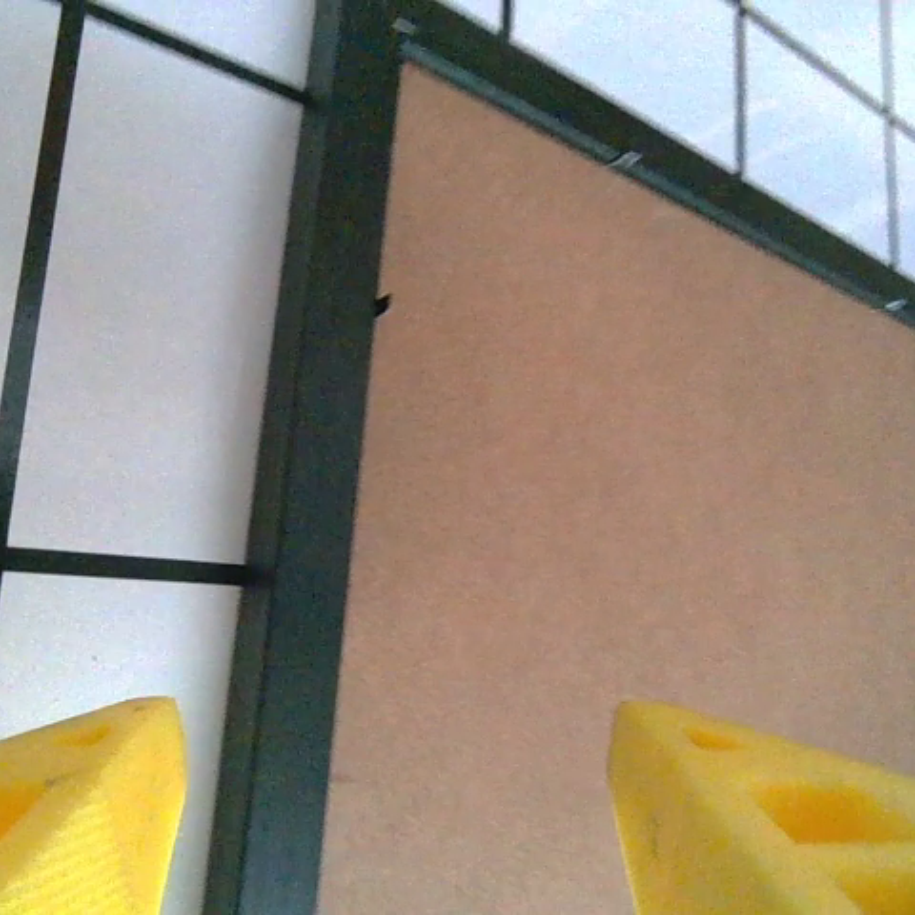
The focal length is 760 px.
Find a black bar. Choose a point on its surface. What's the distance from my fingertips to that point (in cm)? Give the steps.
Where the fingertips would meet: pixel (396, 736), depth: about 9.4 cm
Black bar: pixel (264, 866), depth: about 12.9 cm
Forward = object depth - fingertip depth = 12.9 - 9.4 = 3.5 cm
Right of the fingertips: about -2.2 cm
Down from the fingertips: about 3.5 cm
Straight-line distance = sqrt(forward^2 + right^2 + down^2) = sqrt(3.5^2 + (-2.2)^2 + 3.5^2) = 5.4 cm
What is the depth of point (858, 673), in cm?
25.0
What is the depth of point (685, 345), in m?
0.218
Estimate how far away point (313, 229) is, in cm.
14.4
